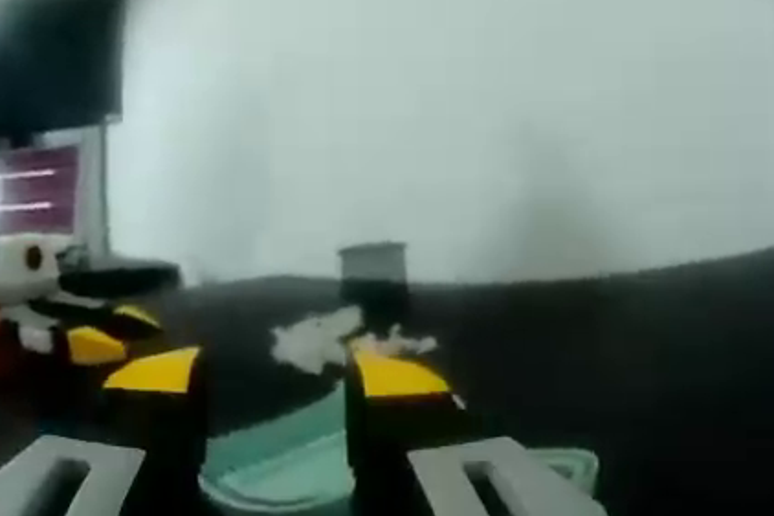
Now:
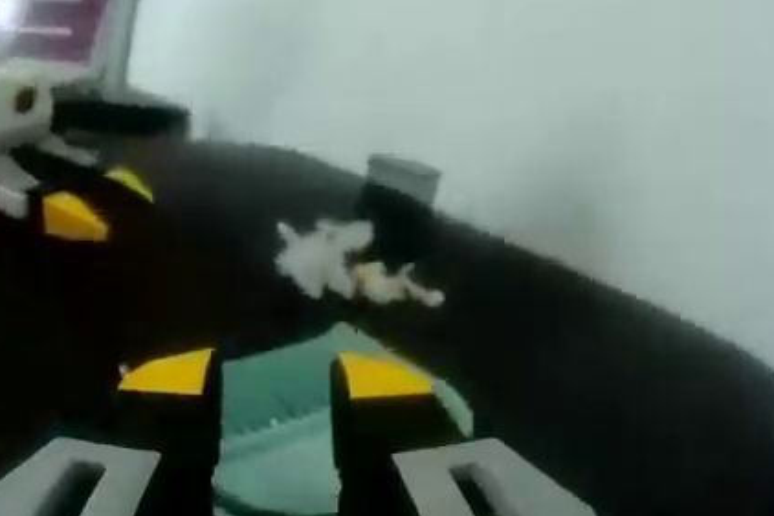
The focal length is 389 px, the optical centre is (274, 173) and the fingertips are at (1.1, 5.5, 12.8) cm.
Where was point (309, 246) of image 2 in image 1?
[300, 335]
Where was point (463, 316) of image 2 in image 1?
[457, 353]
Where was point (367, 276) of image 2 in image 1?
[362, 346]
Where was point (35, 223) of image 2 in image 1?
[62, 354]
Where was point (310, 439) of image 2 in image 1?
[324, 455]
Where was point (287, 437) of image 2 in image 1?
[300, 459]
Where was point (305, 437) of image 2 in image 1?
[318, 455]
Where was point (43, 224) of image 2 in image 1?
[69, 354]
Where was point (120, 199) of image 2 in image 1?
[131, 329]
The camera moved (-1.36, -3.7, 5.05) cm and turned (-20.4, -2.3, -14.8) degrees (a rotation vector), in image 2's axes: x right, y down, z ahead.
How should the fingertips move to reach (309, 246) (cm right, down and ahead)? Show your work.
In image 1: (300, 335)
Lens distortion: too large to triangulate
Depth by eye ~ 31.3 cm
Right of the camera = (x - centre x) * depth / focal length = (309 - 274) * 31.3 / 389 = 2.8 cm
Down from the camera = (y - centre y) * depth / focal length = (246 - 173) * 31.3 / 389 = 5.9 cm
From the fingertips = (right, down, depth) - fingertips = (2.8, 5.9, 31.3) - (1.1, 5.5, 12.8) = (1.7, 0.4, 18.5) cm
Would closing now pinch that exact spot? no
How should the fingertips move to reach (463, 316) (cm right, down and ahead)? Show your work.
In image 1: (457, 353)
Lens distortion: too large to triangulate
Depth by eye ~ 28.9 cm
Right of the camera ~ 16.1 cm
Down from the camera ~ 12.2 cm
From the fingertips = (right, down, depth) - fingertips = (16.1, 12.2, 28.9) - (1.1, 5.5, 12.8) = (15.0, 6.7, 16.1) cm
Would closing now pinch that exact spot? no
